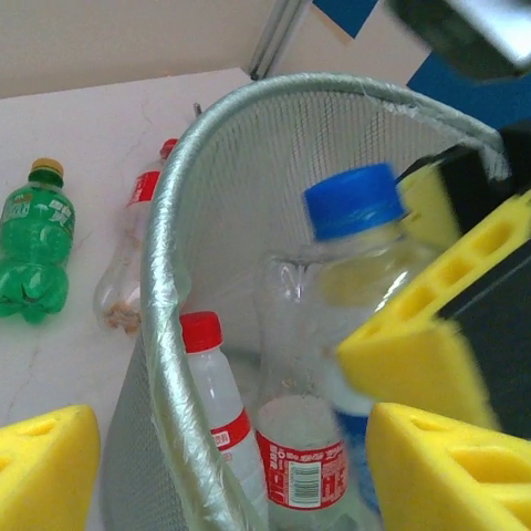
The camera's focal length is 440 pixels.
(1) Identify whether the green bottle seen at column 31, row 238 is left or right of the gripper in the image.
A) right
B) left
Solution: B
(2) Tool tip moves 60 cm along its heading. Still short of the green bottle seen at column 31, row 238 afterwards?
A) No
B) Yes
Solution: A
